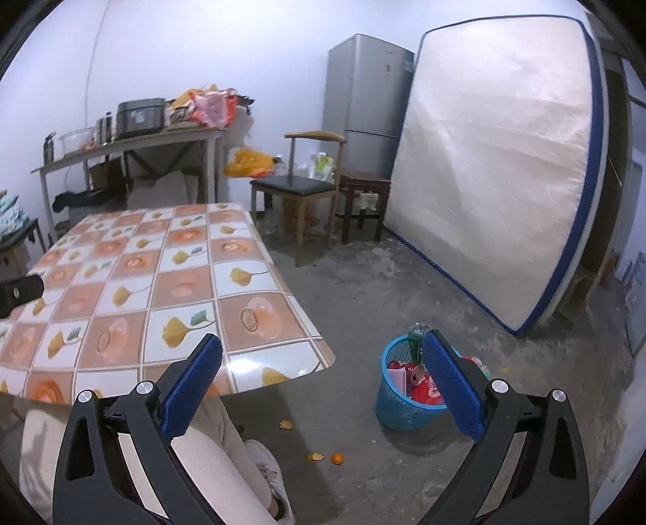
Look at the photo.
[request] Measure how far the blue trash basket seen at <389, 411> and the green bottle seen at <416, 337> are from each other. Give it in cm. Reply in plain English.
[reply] About 20.9 centimeters, straight-line.
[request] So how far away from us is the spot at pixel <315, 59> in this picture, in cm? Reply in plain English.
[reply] It's about 176.7 centimeters away.
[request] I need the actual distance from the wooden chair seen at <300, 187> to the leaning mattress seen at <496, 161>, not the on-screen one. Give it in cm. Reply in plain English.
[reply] I get 107.2 centimeters.
